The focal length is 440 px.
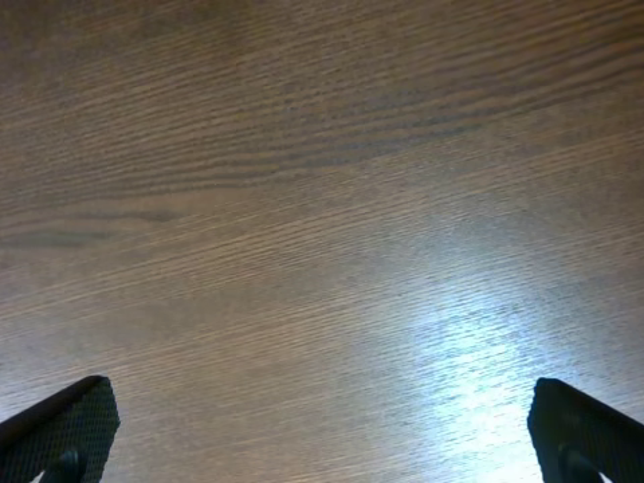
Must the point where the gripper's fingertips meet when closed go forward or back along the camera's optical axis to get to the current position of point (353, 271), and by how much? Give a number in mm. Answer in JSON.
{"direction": "forward", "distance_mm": 148}

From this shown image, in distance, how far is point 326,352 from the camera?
0.840 ft

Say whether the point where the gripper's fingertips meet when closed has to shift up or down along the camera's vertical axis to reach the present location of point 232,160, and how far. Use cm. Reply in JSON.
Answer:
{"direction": "up", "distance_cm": 7.6}

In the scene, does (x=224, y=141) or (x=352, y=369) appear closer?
(x=224, y=141)

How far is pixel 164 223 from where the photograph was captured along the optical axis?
0.763ft

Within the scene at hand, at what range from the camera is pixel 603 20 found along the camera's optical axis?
0.688 feet

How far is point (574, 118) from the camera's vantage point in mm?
222

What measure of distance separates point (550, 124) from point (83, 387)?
0.23 meters

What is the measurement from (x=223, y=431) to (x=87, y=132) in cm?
19.0

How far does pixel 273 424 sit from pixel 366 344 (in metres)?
0.08

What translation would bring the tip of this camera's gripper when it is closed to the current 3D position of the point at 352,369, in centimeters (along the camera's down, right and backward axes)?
(4.2, 1.9, -16.5)

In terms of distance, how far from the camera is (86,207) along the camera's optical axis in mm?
229

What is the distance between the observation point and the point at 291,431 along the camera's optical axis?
270 millimetres

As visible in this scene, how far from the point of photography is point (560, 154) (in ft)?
0.75

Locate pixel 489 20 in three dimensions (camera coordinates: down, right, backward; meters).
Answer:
(-0.106, 0.081, -0.209)

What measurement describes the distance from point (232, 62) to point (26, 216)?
0.14 meters

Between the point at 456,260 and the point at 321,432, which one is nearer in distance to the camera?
the point at 456,260

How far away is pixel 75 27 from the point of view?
205mm

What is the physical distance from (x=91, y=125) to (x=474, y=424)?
0.28 meters

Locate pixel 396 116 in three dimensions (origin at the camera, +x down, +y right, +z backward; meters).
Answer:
(-0.063, 0.038, -0.220)

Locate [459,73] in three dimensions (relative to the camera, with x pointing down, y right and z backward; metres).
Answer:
(-0.083, 0.068, -0.215)

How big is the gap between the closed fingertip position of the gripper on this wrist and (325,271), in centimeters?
14.8

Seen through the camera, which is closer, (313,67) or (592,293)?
(313,67)

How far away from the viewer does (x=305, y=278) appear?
0.797ft

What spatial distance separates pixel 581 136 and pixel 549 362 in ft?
0.44

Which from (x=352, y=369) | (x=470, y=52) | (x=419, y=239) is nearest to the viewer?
(x=470, y=52)

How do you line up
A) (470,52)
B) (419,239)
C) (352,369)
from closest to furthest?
1. (470,52)
2. (419,239)
3. (352,369)
